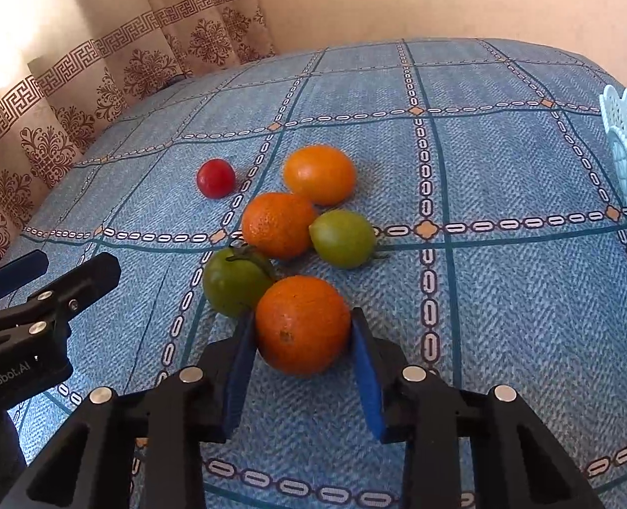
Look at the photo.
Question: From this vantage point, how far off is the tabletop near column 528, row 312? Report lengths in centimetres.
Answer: 11.2 centimetres

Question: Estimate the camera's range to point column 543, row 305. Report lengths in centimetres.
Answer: 11.0 centimetres

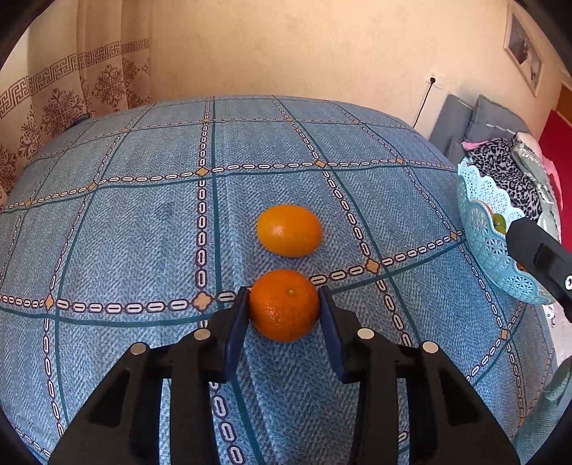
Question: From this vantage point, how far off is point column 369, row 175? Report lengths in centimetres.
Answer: 23.5 centimetres

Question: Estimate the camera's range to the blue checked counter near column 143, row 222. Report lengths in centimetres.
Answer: 15.2 centimetres

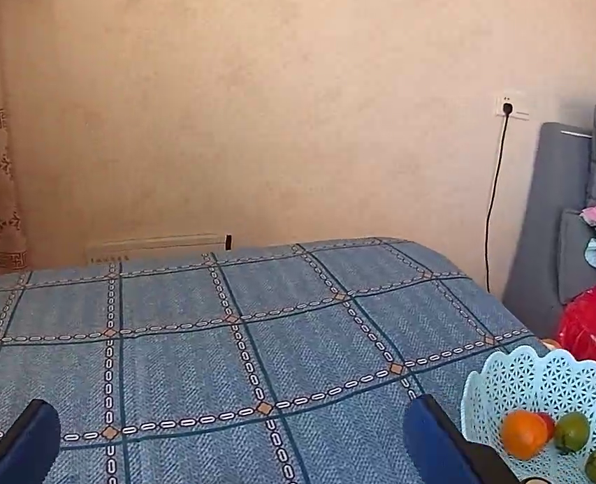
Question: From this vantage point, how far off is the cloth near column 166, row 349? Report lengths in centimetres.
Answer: 38.1 centimetres

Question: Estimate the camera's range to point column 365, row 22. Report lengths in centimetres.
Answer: 107.3 centimetres

